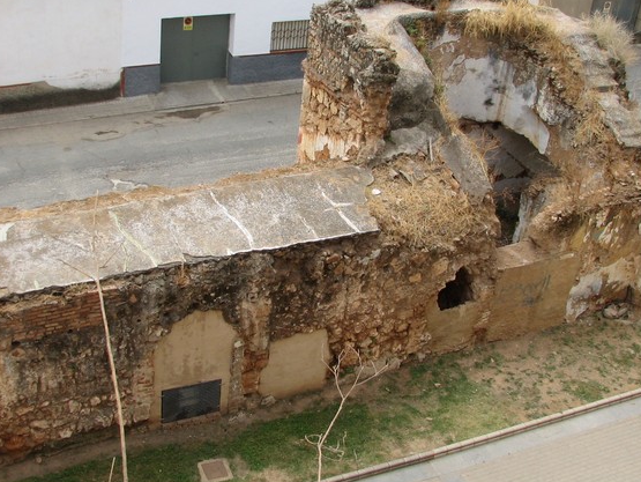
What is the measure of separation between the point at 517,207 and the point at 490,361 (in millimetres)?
4017

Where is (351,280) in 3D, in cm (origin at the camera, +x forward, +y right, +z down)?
(1230, 40, 51)

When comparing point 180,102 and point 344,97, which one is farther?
point 180,102

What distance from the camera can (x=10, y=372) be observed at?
10.6 meters

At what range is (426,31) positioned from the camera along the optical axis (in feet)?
51.1

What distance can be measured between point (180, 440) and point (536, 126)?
8039 millimetres

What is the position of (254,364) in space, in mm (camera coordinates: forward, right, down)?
(12193, -855, 1601)

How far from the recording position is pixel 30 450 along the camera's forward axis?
448 inches

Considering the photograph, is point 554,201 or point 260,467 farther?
point 554,201

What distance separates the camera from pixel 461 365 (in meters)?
13.9

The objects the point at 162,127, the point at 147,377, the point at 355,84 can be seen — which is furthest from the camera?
the point at 162,127

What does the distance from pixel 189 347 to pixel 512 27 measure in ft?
26.0

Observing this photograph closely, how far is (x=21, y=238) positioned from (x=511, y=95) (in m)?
8.90

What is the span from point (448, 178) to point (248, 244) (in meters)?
3.47

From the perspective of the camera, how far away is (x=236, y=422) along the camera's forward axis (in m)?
12.4

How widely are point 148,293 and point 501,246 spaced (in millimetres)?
6404

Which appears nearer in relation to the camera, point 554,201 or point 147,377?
point 147,377

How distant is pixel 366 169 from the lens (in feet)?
43.8

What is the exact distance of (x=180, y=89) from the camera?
2261cm

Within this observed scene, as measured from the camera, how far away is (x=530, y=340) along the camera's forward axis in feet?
47.7

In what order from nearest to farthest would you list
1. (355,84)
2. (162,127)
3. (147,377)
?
(147,377) < (355,84) < (162,127)

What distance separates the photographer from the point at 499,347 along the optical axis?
47.0 ft

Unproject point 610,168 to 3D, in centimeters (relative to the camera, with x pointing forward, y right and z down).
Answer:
(1420, 432, -109)
